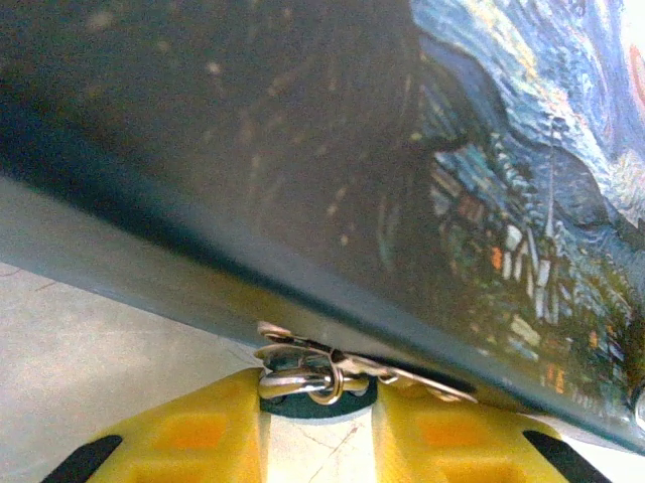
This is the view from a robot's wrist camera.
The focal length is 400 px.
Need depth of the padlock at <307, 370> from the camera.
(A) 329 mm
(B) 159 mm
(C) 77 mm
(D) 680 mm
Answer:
C
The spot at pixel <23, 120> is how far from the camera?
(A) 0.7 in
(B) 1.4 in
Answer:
B
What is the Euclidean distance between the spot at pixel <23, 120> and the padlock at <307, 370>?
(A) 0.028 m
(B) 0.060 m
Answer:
B
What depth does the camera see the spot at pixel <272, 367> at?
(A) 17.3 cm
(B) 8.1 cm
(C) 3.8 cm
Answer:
B
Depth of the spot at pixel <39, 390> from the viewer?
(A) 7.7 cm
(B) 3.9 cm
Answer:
A
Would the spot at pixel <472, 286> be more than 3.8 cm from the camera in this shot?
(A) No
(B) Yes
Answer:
B
